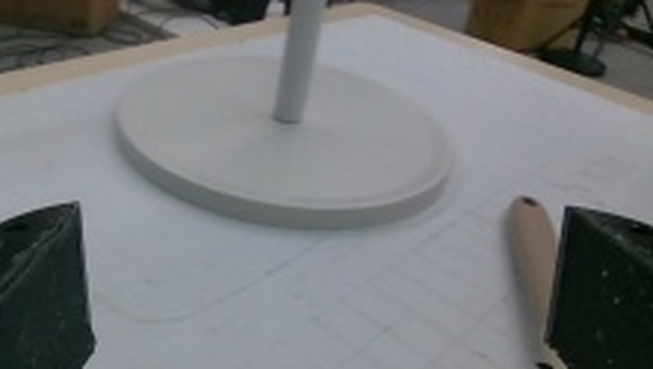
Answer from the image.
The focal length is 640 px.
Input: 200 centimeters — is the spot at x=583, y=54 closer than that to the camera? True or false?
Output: false
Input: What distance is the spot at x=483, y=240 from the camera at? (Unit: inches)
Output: around 13.7 inches
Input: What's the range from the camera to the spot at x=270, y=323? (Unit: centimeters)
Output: around 26.3 centimeters
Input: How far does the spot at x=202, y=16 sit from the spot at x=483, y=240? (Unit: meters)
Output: around 2.338 meters
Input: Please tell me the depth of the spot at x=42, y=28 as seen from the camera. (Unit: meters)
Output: around 2.225 meters
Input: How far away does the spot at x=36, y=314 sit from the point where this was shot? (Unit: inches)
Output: around 3.0 inches
